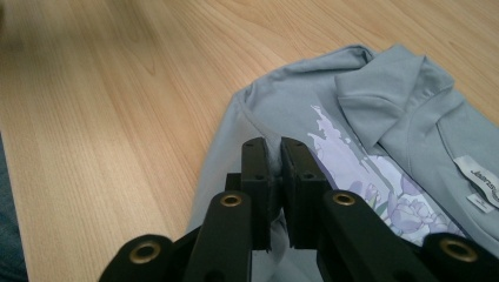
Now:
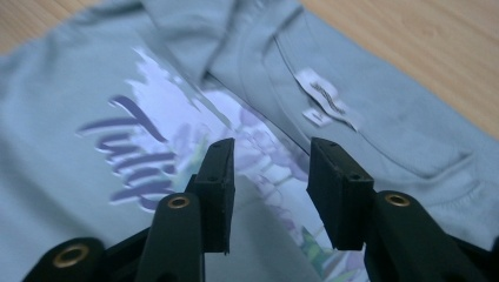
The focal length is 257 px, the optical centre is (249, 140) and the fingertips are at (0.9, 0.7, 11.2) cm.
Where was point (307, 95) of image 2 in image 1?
[467, 180]
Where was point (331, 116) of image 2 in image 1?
[494, 206]
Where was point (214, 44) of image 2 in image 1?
[392, 121]
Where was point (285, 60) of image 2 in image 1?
[444, 143]
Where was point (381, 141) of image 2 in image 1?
out of view
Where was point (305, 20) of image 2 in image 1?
[465, 111]
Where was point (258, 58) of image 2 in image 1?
[422, 137]
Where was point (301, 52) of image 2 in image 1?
[461, 139]
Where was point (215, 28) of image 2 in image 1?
[397, 109]
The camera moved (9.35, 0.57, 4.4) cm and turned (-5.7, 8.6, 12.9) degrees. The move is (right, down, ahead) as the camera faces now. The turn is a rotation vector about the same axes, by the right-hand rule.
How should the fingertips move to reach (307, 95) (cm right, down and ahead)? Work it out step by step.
Same point in image 1: (467, 180)
Lens distortion: small
Corrected for the turn = (467, 180) rotated by (5.7, -8.6, -12.9) degrees = (408, 111)
Parallax in x = 408 − 307 = 101 px
Pixels from centre = 408 − 249 = 159 px
Depth = (focal length × move right − pixels from centre × move ahead) / parallax = (257 × 9.35 − 159 × 4.4) / 101 = (2402.95 − 699.6) / 101 = 1703.35 / 101 = 16.9 cm
Right of the camera = (x − centre x) × depth / focal length = (307 − 249) × 16.9 / 257 = 3.8 cm
Down from the camera = (y − centre y) × depth / focal length = (95 − 140) × 16.9 / 257 = -3.0 cm
From the fingertips = (right, down, depth) − fingertips = (3.8, -3.0, 16.9) − (0.9, 0.7, 11.2) = (2.9, -3.7, 5.7) cm
Between the fingers? no
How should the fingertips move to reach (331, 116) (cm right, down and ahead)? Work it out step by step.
Same point in image 1: (494, 206)
Lens distortion: small
Corrected for the turn = (494, 206) rotated by (5.7, -8.6, -12.9) degrees = (432, 129)
Parallax in x = 432 − 331 = 101 px
Pixels from centre = 432 − 249 = 183 px
Depth = (focal length × move right − pixels from centre × move ahead) / parallax = (257 × 9.35 − 183 × 4.4) / 101 = (2402.95 − 805.2) / 101 = 1597.75 / 101 = 15.8 cm
Right of the camera = (x − centre x) × depth / focal length = (331 − 249) × 15.8 / 257 = 5.0 cm
Down from the camera = (y − centre y) × depth / focal length = (116 − 140) × 15.8 / 257 = -1.5 cm
From the fingertips = (right, down, depth) − fingertips = (5.0, -1.5, 15.8) − (0.9, 0.7, 11.2) = (4.1, -2.2, 4.6) cm
Between the fingers? no
